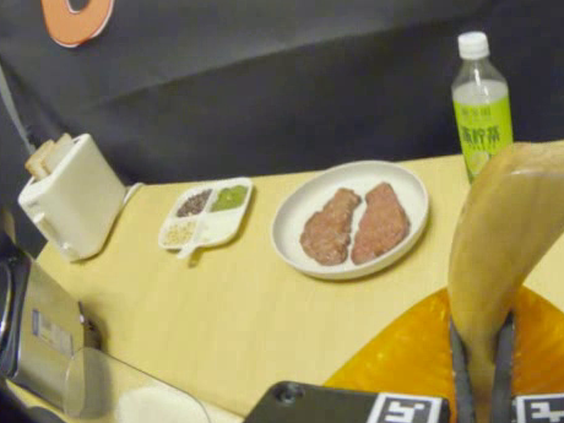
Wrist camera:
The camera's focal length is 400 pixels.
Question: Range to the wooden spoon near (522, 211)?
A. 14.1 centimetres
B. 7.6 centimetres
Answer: B.

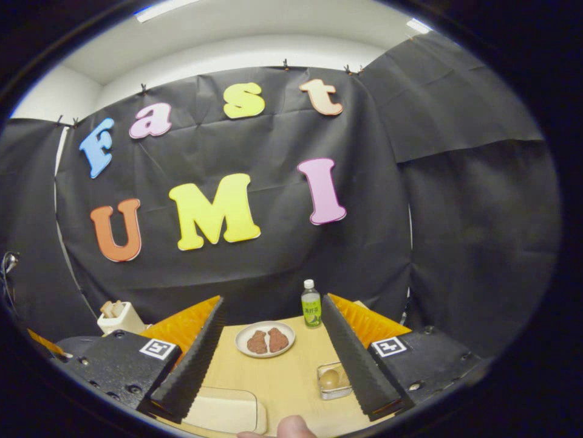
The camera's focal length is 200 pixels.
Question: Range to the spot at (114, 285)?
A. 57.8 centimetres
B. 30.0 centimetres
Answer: A.

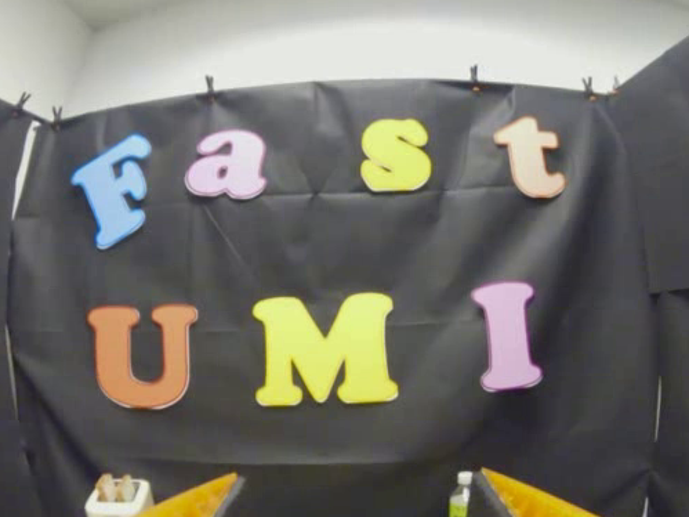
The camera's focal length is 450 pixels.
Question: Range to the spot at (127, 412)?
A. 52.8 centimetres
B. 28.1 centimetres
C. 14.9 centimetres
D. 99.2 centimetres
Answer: D.

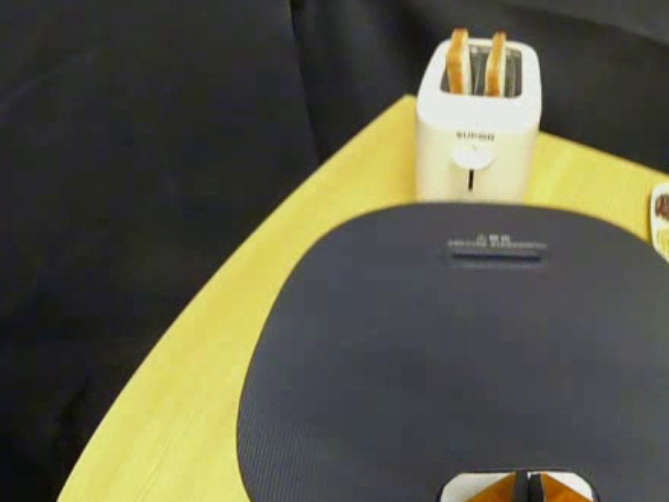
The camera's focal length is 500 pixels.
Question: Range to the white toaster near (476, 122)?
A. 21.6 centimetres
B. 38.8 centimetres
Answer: B.

